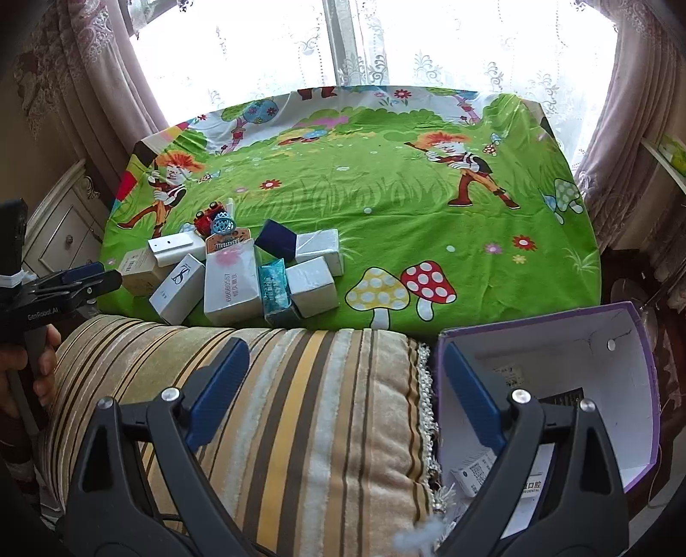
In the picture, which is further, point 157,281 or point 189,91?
point 189,91

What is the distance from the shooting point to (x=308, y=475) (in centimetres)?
10.4

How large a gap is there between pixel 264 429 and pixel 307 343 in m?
0.084

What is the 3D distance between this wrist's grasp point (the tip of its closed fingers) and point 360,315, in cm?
13.1

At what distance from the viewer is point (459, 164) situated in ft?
1.321

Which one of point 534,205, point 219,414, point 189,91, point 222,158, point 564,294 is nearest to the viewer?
point 219,414

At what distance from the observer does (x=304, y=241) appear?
0.903 ft

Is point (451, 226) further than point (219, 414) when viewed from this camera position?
Yes

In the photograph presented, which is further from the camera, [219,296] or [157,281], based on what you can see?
[157,281]

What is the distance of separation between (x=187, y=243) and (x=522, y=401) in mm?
380

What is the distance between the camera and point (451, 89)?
1.828 feet

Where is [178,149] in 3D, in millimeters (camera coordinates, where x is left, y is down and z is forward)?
(419, -290, 512)

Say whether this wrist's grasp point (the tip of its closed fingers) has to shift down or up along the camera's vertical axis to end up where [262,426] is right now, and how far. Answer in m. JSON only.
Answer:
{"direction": "down", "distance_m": 0.057}

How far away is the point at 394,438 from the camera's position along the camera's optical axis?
0.442 ft

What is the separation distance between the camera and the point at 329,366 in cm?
17.4

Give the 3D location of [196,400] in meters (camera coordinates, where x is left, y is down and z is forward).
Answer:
(0.048, 0.043, 0.066)

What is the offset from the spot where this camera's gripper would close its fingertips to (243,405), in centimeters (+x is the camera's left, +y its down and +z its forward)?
(6.6, 5.1, 1.0)

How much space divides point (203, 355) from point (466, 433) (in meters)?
0.292

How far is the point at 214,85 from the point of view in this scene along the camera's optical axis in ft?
1.983

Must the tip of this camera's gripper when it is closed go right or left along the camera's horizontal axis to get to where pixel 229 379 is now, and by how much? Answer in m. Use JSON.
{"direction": "left", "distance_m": 0.047}

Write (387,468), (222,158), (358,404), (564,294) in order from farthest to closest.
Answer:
(222,158) → (564,294) → (358,404) → (387,468)

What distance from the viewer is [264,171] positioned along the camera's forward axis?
1.517 ft

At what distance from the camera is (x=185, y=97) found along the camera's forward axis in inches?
23.92

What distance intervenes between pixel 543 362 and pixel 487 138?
0.431 metres

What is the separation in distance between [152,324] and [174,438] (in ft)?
0.886

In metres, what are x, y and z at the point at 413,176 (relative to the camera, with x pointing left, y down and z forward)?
(-0.106, -0.143, 0.392)

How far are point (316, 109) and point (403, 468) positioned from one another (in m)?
0.725
